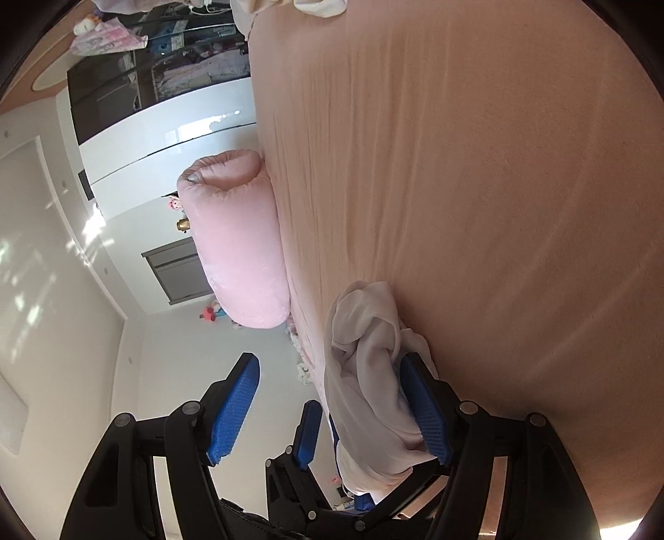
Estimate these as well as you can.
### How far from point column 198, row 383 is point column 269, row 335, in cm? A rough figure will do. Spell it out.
One hundred centimetres

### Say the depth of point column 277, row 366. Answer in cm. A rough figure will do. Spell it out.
Two hundred fifty-four centimetres

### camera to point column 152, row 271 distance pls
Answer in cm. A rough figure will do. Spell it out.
Two hundred sixty-two centimetres

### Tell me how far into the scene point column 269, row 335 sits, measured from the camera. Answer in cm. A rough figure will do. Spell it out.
Two hundred eighty-two centimetres

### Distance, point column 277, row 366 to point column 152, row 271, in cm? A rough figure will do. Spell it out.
One hundred ninety-seven centimetres

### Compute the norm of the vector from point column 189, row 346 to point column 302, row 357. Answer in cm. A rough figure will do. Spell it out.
One hundred forty-nine centimetres

